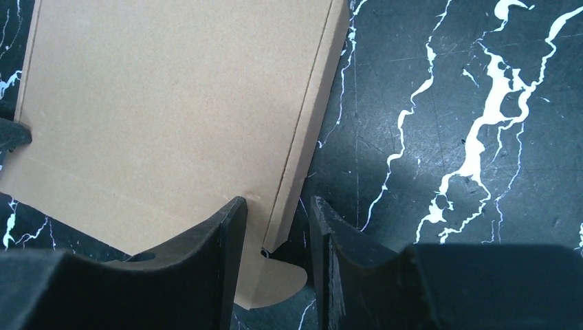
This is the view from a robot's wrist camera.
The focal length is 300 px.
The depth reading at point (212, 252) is 8.5 centimeters.
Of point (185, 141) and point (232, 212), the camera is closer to point (232, 212).
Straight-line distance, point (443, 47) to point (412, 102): 3.2 centimeters.
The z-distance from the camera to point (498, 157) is 14.8 centimeters.
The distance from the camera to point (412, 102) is 15.9 centimeters.
